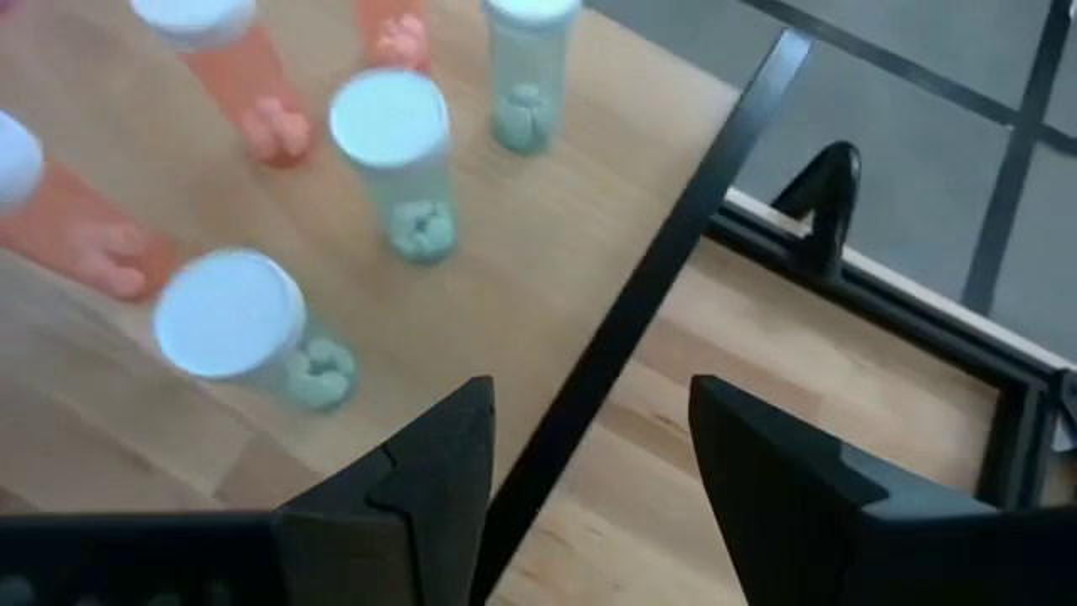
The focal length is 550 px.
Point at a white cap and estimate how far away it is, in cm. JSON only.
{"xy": [229, 313], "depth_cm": 10.7}
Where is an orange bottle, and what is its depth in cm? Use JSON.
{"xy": [211, 31], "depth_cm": 13.1}
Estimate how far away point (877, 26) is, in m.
1.545
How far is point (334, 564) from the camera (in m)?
0.043
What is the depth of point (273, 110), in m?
0.165
